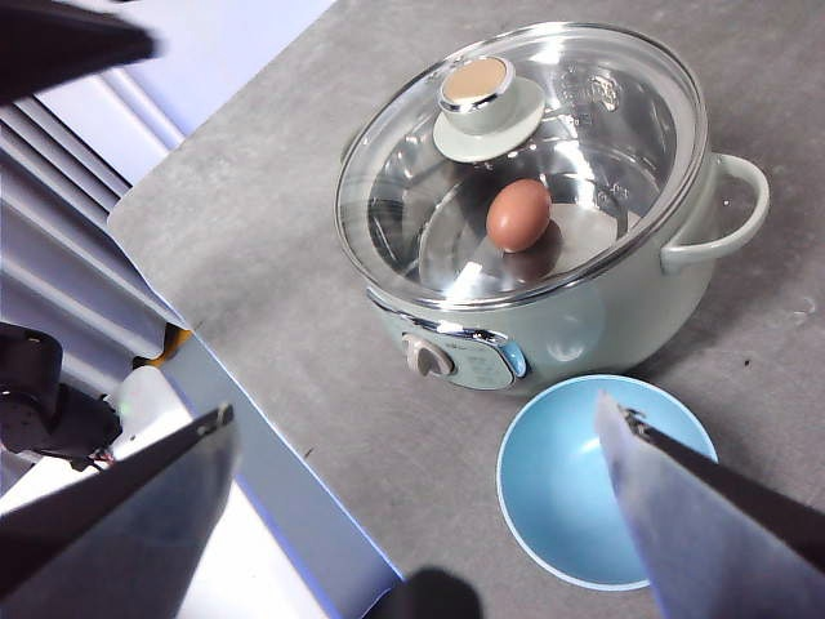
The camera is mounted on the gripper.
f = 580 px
If you stood in front of the camera looking at it, would the steamer be on your left? -> yes
Looking at a transparency of this image from the side where it reads correctly, is the steamer to the right or left? -> right
With y pointing up, when moving the mouse from the brown egg at (518, 214) to the steamer, is the vertical offset positive or negative? -> negative
In top-left-origin pixel coordinates, would checking whether the y of the steamer is below the y of the brown egg at (518, 214) numerically return true? -> no
Which side edge of the image, left or right, would the plate at (580, 495) reach first if pushed sideways along the shortest route out? -> right
Suppose you stand behind the camera facing the same way. Which shoulder, left or right, is the plate at (580, 495) farther from? -> left
